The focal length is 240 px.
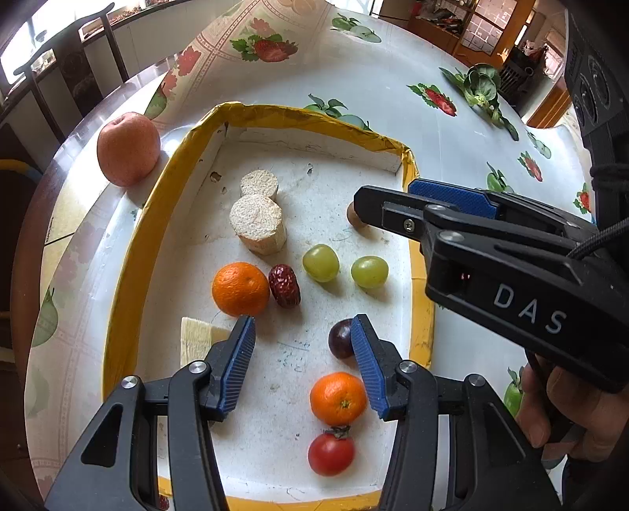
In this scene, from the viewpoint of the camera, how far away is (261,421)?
132 mm

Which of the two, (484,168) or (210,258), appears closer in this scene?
(210,258)

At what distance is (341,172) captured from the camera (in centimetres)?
21.4

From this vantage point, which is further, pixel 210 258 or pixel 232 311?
pixel 210 258

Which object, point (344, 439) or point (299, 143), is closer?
point (344, 439)

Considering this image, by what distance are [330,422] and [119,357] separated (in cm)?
13.2

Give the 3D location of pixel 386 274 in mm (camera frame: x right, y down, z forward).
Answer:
(60, 12, 165)

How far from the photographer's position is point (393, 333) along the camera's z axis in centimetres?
16.5

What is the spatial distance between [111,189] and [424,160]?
0.34 metres

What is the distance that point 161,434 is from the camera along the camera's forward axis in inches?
4.57

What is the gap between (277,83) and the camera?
237 millimetres

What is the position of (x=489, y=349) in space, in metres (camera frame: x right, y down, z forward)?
(0.178, 0.087, 0.167)

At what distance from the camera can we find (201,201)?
0.610ft

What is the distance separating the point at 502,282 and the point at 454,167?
26.4cm

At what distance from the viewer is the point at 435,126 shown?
9.66 inches

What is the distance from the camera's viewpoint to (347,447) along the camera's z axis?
11.1 cm

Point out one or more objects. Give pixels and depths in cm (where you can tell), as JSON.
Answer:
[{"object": "big apple", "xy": [127, 147], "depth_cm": 15.6}, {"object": "small tomato", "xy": [331, 453], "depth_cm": 10.7}, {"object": "dark grape", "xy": [340, 338], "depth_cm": 14.2}, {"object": "leafy green vegetable", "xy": [481, 87]}, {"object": "red date", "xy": [283, 285], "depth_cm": 15.2}]

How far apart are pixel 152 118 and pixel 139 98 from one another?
0.21 metres
